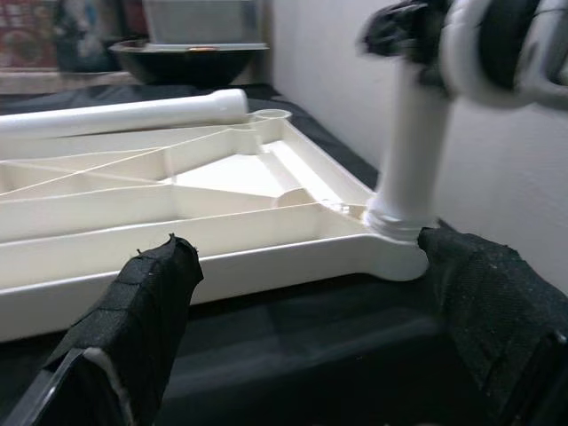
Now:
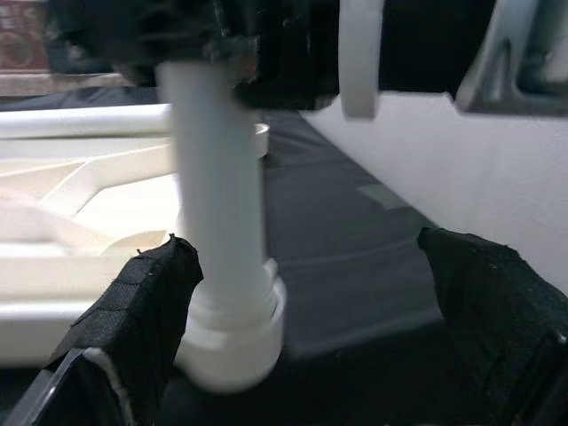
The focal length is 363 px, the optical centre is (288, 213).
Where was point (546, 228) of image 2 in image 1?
out of view
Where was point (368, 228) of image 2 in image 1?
hidden
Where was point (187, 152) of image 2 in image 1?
moved
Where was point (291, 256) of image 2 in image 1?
hidden
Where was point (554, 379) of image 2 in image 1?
on the gripper
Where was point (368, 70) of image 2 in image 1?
moved
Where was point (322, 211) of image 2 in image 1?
hidden
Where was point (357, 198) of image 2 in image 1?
hidden
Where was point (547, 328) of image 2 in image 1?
on the gripper
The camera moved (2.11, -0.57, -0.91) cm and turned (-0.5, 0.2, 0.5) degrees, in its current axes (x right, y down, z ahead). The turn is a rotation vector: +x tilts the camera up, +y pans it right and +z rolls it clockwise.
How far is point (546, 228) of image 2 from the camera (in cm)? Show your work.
Same point in image 1: out of view, so can't triangulate
Estimated depth ≈ 27.8 cm
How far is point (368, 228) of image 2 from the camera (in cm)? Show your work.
Same point in image 1: hidden, so can't triangulate
Estimated depth ≈ 35.5 cm
